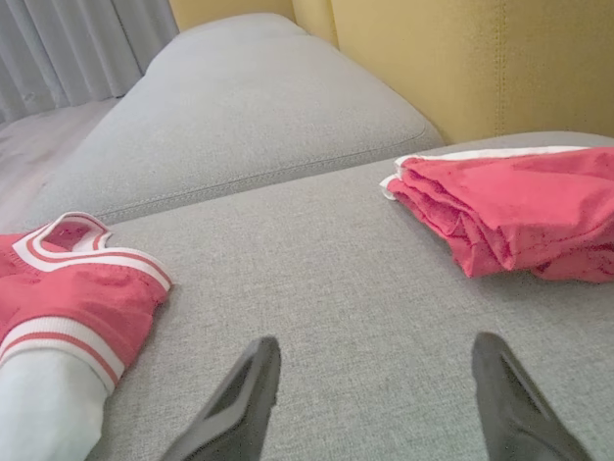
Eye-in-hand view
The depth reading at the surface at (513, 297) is 222mm.
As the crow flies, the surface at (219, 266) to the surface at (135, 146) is 458mm.
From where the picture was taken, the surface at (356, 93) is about 762mm away.
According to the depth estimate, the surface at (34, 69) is 3642mm from the camera.
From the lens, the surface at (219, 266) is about 303mm away.
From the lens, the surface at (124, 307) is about 245mm away.
